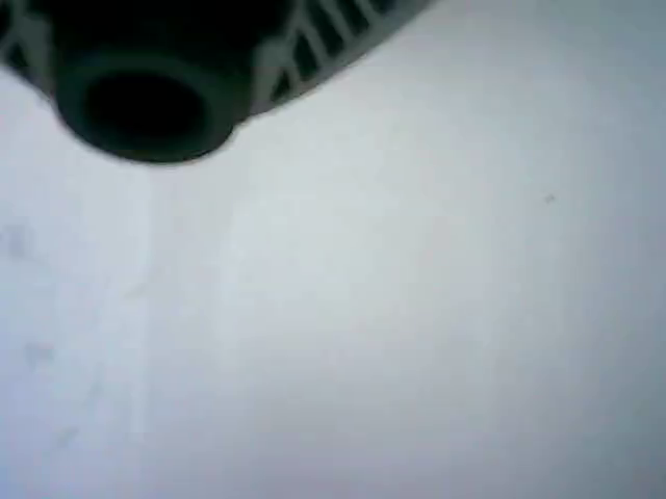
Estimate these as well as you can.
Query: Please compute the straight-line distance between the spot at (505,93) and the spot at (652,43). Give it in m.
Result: Straight line: 0.065 metres.
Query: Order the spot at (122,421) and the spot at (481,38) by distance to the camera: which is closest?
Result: Going with the spot at (481,38).
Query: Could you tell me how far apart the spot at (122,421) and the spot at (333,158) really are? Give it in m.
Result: Roughly 0.176 metres.
